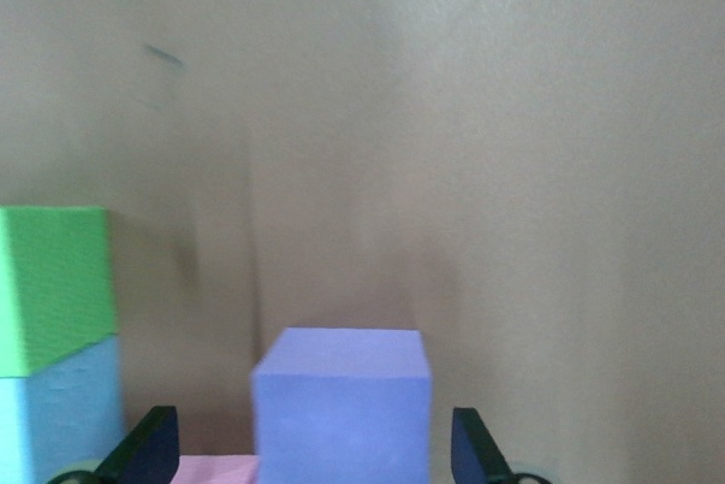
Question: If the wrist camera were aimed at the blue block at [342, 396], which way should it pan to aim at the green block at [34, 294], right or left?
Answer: Left.

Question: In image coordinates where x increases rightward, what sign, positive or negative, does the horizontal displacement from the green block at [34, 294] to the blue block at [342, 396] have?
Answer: Positive.

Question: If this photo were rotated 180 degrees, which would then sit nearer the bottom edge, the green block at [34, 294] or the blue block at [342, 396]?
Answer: The green block.

